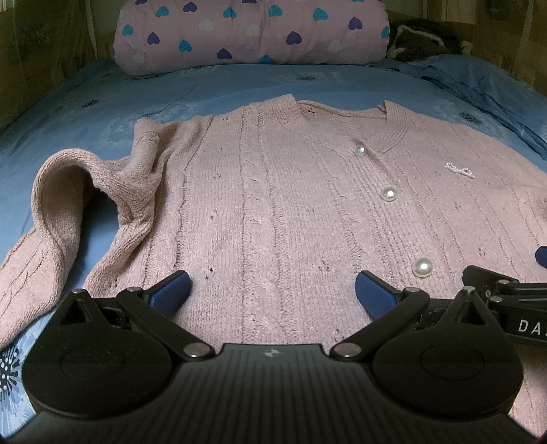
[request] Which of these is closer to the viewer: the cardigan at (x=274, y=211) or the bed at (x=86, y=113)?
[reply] The cardigan
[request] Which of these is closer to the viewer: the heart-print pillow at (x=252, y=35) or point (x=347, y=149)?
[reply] Point (x=347, y=149)
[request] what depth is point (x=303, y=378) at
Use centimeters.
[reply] Around 5.0 centimeters
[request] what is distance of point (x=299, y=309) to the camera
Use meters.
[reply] Around 0.135 meters
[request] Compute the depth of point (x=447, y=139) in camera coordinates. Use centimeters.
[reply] Around 27.9 centimeters
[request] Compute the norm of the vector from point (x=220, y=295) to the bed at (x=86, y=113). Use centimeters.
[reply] Around 61.2 centimeters
